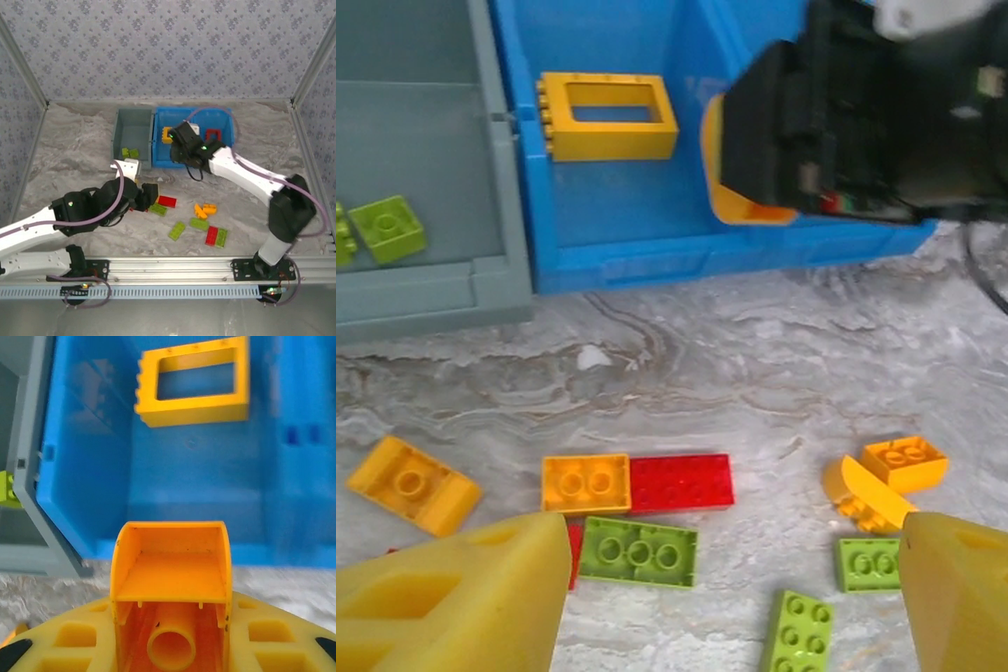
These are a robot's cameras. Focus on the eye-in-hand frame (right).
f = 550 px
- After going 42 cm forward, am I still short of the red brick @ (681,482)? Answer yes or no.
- no
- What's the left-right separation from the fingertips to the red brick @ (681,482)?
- The left/right displacement of the red brick @ (681,482) relative to the tool tip is 3.0 cm left.
